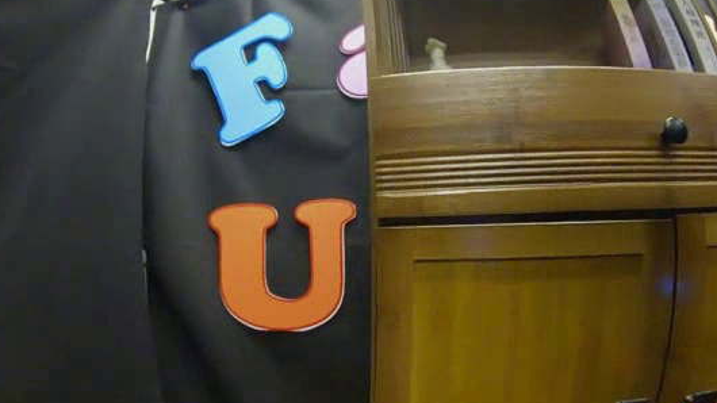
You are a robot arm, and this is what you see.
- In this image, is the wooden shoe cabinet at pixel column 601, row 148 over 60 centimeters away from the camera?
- No
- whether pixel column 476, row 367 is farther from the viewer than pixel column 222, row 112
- No
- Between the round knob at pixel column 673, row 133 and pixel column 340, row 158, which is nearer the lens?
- The round knob at pixel column 673, row 133
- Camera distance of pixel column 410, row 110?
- 36.9 centimeters
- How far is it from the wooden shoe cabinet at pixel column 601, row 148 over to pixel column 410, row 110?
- 17.0 centimeters
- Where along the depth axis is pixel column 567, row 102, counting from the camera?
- 33.9 centimeters
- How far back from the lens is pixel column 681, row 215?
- 30.0 centimeters
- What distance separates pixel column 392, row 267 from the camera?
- 35.7 centimeters
